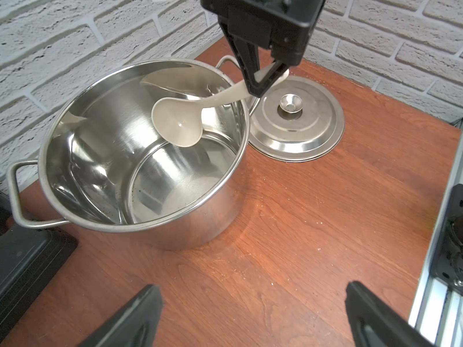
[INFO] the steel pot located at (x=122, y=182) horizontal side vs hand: Left.
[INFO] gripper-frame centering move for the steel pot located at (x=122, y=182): 10 inches to the left; 3 inches down.
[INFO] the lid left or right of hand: Right.
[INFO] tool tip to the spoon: 10 inches.
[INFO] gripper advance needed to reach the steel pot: 10 inches.
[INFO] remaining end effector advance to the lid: 15 inches.
